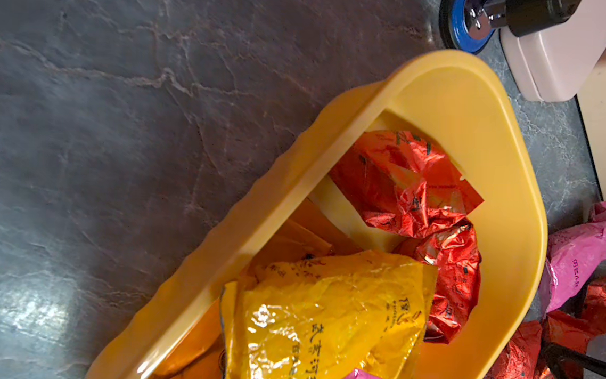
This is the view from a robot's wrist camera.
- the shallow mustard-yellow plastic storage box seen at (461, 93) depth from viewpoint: 16.5 cm
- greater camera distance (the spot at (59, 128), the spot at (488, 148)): The spot at (488, 148)
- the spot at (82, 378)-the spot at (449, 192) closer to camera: The spot at (82, 378)
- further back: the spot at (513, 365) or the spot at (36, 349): The spot at (513, 365)
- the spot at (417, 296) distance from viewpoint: 14.8 cm
